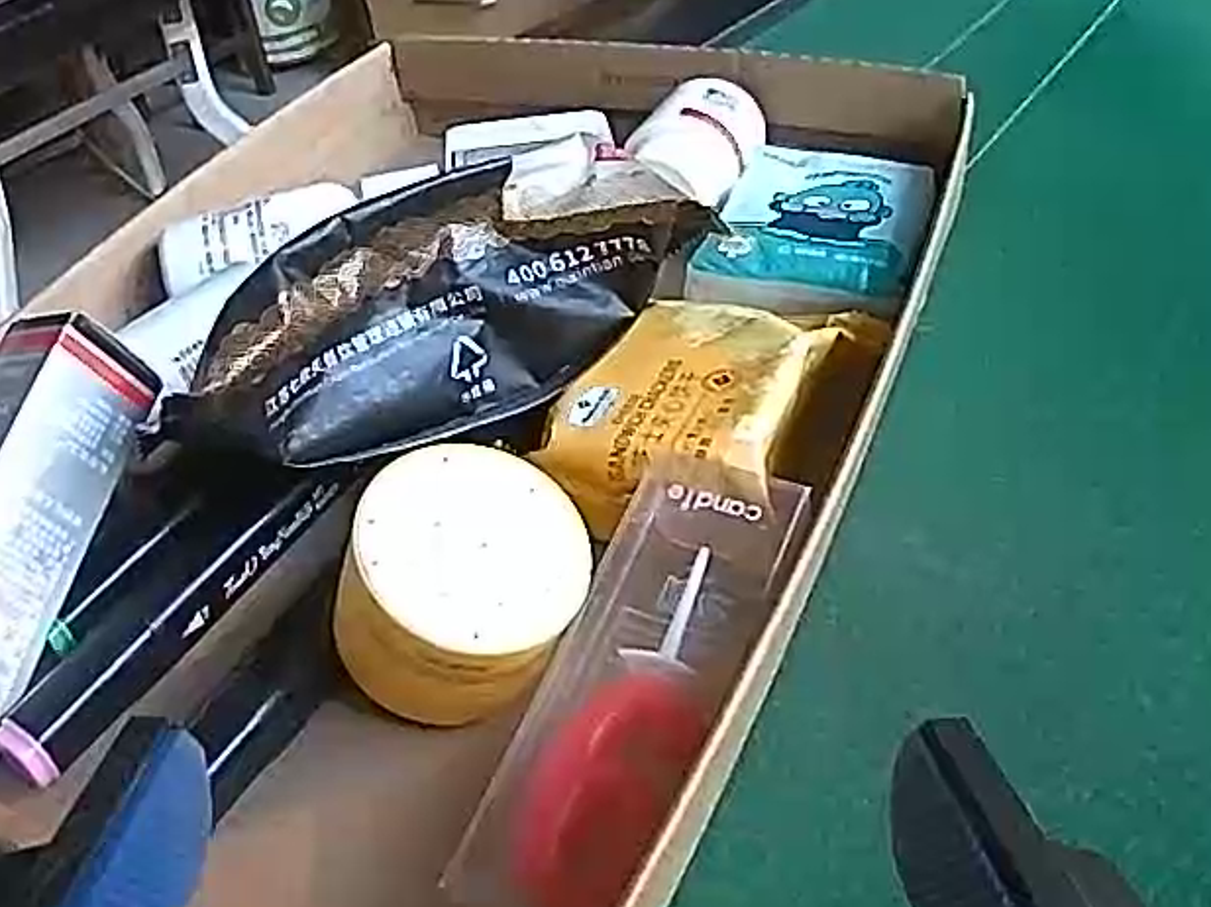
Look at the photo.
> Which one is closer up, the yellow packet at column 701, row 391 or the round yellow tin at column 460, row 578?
the round yellow tin
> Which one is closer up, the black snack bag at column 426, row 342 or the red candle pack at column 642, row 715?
the red candle pack
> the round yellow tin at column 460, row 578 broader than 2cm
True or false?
true
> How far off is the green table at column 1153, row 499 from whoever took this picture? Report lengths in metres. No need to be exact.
about 0.24m
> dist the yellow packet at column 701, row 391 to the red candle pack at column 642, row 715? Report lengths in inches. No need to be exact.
about 3in
